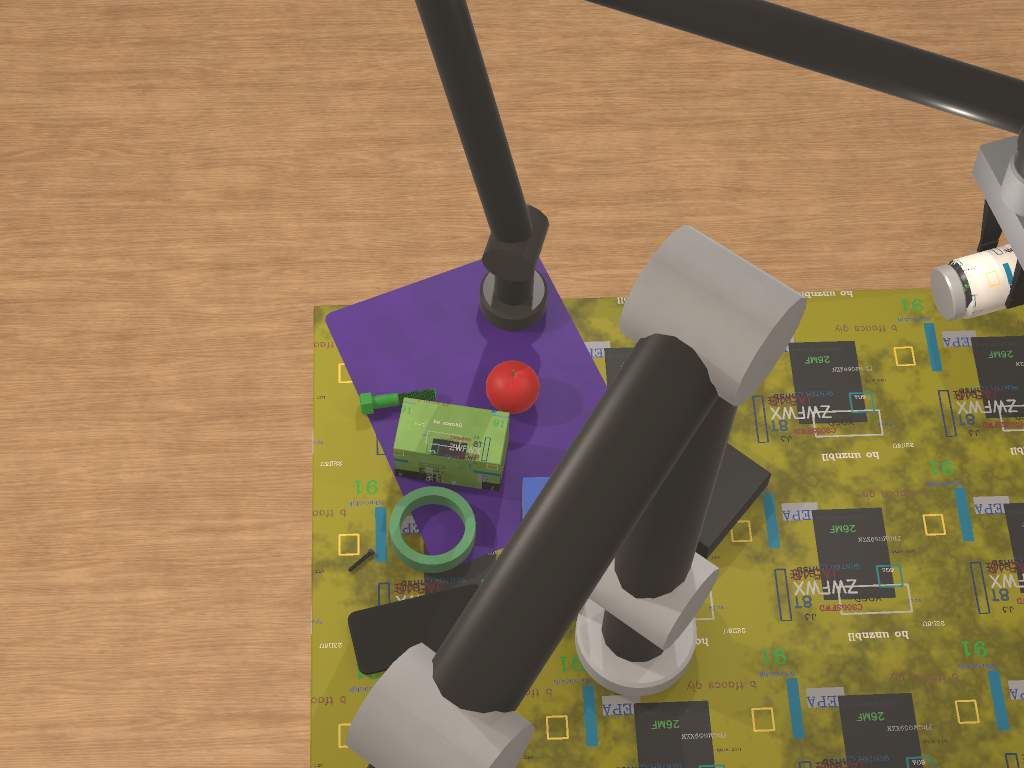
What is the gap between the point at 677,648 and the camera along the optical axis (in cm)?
198.7

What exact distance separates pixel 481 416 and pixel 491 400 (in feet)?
0.196

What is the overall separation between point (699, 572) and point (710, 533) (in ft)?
0.760

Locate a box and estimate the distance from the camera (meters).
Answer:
(451, 444), 2.063 meters

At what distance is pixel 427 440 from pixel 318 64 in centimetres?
165.1

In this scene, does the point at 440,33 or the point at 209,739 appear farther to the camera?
the point at 209,739

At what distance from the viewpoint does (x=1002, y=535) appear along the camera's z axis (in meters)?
2.101

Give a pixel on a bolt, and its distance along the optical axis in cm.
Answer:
[392, 399], 214.9 cm

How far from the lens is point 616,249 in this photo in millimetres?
3340

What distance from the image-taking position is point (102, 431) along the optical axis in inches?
123.36

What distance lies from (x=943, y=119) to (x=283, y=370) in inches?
53.98

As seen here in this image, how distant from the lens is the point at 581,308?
2.240 m

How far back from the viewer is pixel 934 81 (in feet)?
5.470

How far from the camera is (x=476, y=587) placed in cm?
204.6

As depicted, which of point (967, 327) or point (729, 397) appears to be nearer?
point (729, 397)

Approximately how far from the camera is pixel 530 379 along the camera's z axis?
2128mm

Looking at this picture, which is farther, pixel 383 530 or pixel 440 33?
pixel 383 530

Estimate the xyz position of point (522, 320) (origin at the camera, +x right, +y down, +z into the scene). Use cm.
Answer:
(1.3, -7.7, 219.8)

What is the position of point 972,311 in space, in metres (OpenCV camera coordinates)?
(0.485, -0.076, 1.901)
